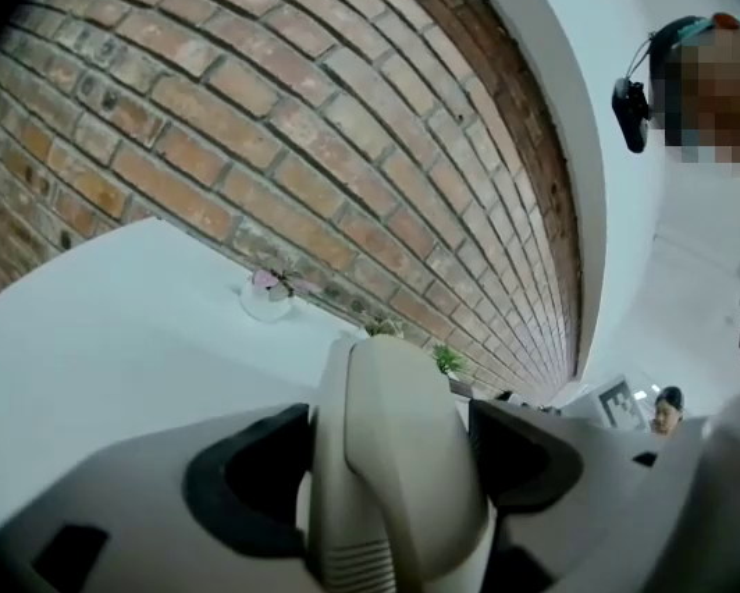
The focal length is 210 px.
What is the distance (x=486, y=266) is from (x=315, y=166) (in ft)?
1.42

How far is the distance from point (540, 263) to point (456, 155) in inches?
18.84

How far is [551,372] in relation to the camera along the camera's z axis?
1.27m

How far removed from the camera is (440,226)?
38.1 centimetres

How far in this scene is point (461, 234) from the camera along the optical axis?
1.327 feet

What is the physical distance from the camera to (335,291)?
1.226ft

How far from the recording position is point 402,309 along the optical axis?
44.4cm

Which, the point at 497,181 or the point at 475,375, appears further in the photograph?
the point at 475,375

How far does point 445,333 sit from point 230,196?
0.54m

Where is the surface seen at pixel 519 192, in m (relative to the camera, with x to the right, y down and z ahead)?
(0.351, -0.253, 0.402)

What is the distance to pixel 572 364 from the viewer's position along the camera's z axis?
1.55 meters

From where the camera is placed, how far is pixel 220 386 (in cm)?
13.7

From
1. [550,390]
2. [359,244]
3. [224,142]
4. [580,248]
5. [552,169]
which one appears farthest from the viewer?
[550,390]

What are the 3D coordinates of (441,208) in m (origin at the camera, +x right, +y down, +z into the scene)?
(0.132, -0.168, 0.364)

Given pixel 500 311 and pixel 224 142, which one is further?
pixel 500 311

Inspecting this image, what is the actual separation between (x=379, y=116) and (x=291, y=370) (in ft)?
1.20

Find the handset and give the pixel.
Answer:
[395,479]

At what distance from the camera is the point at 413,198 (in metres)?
0.34
